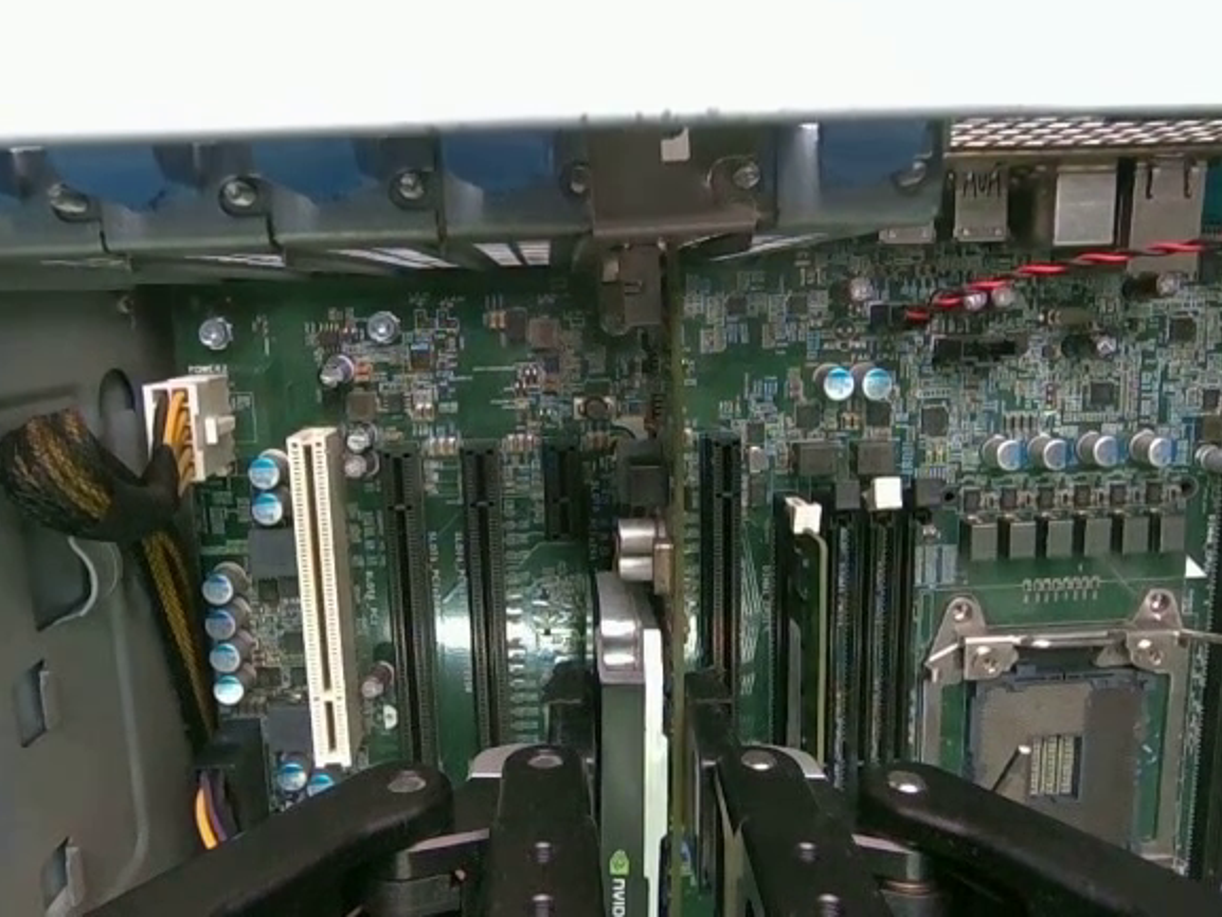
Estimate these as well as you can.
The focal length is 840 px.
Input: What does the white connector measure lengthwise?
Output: 0.087 m
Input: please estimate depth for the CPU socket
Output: 0.231 m
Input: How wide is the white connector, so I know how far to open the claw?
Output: 0.014 m
